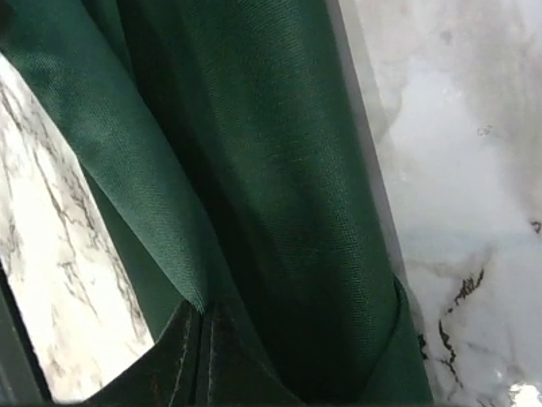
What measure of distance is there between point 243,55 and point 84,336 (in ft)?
0.550

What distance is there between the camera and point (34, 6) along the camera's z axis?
131mm

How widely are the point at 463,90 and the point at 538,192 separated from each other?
0.081 ft

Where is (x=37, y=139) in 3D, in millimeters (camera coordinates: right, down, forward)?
(-97, -27, 214)

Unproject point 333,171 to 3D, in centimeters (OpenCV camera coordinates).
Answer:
(1.4, -0.7, 12.4)

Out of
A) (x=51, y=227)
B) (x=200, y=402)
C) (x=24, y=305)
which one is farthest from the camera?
(x=24, y=305)

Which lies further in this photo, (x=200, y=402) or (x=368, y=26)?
(x=368, y=26)

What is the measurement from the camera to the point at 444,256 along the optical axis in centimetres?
12.2

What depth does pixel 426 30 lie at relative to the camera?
11.1 centimetres

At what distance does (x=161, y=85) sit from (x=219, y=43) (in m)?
0.024

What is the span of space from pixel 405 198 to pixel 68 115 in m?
0.087

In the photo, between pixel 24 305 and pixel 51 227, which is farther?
pixel 24 305

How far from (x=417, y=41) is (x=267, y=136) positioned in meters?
0.039

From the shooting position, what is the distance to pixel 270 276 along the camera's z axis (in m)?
0.140

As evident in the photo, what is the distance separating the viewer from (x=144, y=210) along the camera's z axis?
136mm

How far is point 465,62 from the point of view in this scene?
0.356 feet

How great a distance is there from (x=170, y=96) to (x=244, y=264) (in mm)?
51

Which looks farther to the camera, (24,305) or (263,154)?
(24,305)

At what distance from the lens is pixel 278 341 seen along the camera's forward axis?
0.145 m

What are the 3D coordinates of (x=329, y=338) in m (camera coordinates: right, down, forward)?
(0.015, 0.035, 0.135)

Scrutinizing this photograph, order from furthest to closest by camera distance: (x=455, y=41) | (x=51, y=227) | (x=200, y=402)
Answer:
(x=51, y=227), (x=455, y=41), (x=200, y=402)

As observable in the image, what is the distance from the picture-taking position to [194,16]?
0.443 feet

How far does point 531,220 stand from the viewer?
109mm
